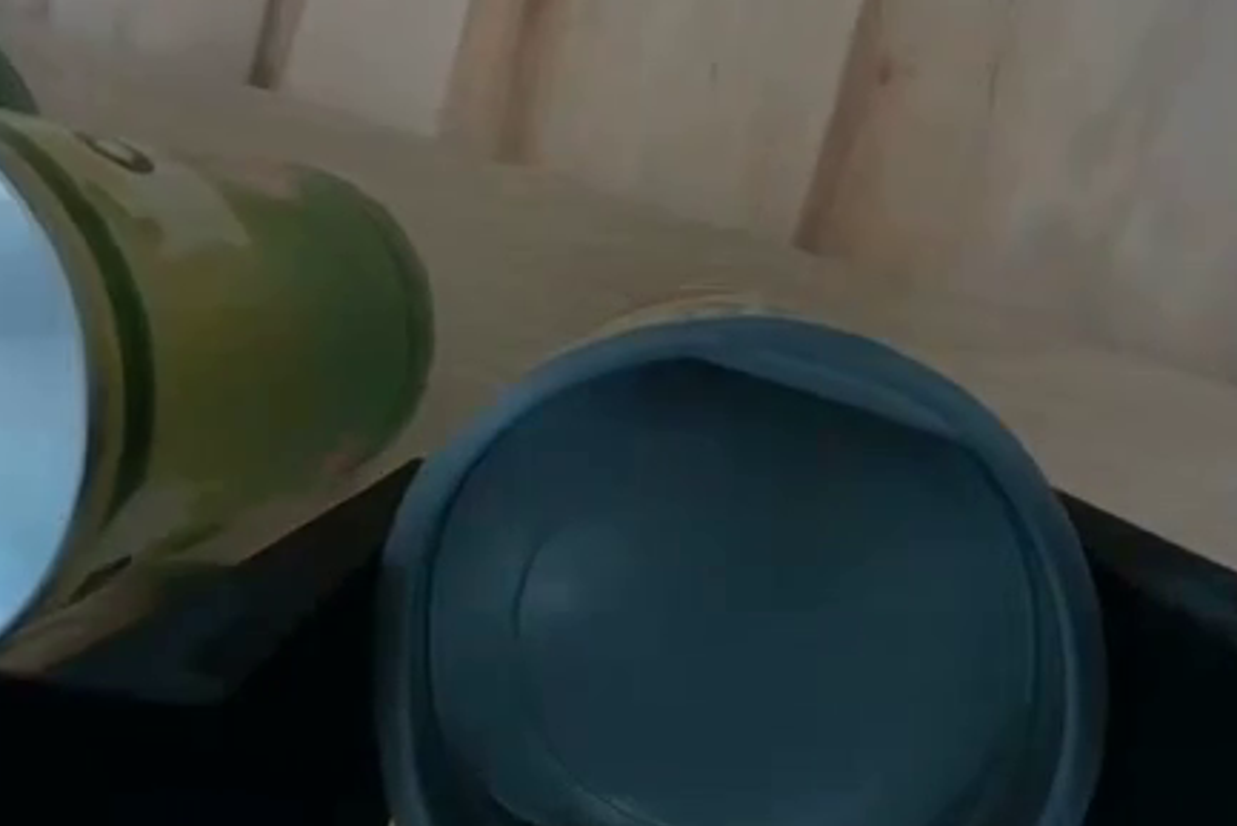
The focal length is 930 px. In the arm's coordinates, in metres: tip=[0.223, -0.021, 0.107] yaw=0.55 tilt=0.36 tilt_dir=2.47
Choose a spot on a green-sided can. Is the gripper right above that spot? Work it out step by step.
Green-sided can: pixel (67, 378)
Spot straight below the gripper: (725, 519)
Error right in the image ≈ -0.067 m
Error up in the image ≈ 0.017 m
Image right, in the arm's axes = (cos(yaw), sin(yaw)) = (cos(0.55), sin(0.55)) = (0.853, 0.523)
Image up, in the arm's axes = (-sin(yaw), cos(yaw)) = (-0.523, 0.853)
Move = error right * image right + error up * image up = -0.067 * (0.853, 0.523) + 0.017 * (-0.523, 0.853) = (-0.066, -0.021) m
New position = tip + move = (0.223, -0.021) + (-0.066, -0.021) = (0.157, -0.042) m
Distance to move = sqrt((-0.066)^2 + (-0.021)^2) = 0.069 m
Lined up (within 0.02 m)? 0.069 >= 0.02, so no
